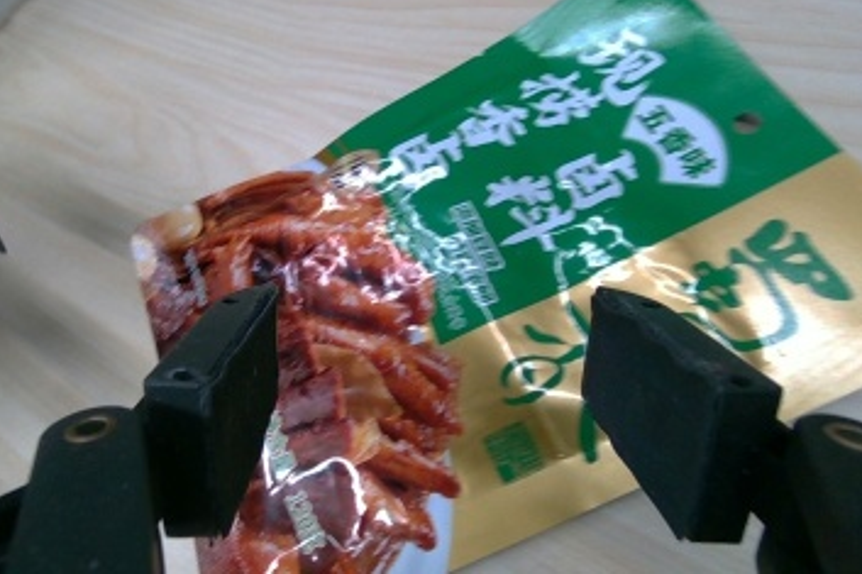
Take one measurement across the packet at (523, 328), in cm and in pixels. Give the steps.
Physical size ≈ 15.8 cm
Edges: (417, 91), (600, 501)
Size in the image = √((600 - 417)² + (501 - 91)²) = 449 px
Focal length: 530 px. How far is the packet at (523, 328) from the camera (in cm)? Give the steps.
Distance = focal length × physical size / size in the image = 530 × 15.8 / 449 = 18.7 cm
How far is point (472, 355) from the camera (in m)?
0.162
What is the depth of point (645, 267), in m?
0.161
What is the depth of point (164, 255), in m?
0.211
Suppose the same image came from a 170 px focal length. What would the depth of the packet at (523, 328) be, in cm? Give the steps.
Distance = focal length × physical size / size in the image = 170 × 15.8 / 449 = 6.0 cm
